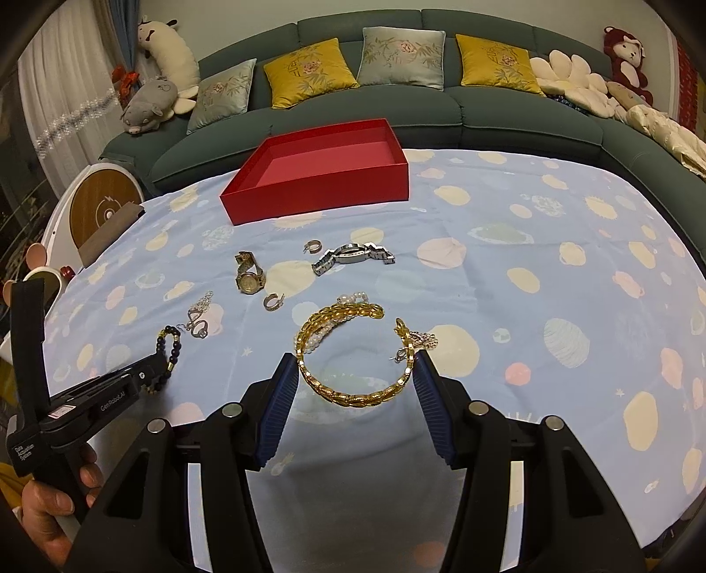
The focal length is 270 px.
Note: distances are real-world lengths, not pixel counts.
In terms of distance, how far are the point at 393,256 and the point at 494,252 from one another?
102mm

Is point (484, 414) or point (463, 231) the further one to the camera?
point (463, 231)

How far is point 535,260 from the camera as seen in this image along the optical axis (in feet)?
0.739

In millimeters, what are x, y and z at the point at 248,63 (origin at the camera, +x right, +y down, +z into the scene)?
(-582, -1230, 1037)

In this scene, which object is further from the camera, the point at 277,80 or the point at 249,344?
the point at 277,80

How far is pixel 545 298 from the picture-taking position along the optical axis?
19.5 cm

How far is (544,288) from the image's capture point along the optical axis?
0.202 m

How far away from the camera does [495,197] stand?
0.304 m

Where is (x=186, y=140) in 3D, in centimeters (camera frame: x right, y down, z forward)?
(-83.5, -72.9, 102.5)

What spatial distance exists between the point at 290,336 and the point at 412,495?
0.151 meters

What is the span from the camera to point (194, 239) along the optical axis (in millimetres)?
348

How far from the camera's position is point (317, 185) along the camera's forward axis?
30.4cm

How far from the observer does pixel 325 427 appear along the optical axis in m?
0.160

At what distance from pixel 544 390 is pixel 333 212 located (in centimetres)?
29.0

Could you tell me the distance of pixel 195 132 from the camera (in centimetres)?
110.4

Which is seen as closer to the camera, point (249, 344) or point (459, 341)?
point (459, 341)

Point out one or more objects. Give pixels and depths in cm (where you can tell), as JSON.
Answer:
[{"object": "green sofa", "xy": [486, 114], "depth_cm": 74.1}, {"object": "gold chain bangle", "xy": [353, 353]}, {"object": "silver watch", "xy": [353, 255], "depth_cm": 25.6}, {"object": "light blue patterned cloth", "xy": [530, 286], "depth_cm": 20.7}, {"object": "empty red box", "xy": [318, 176], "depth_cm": 29.6}]

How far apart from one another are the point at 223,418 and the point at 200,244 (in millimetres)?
335
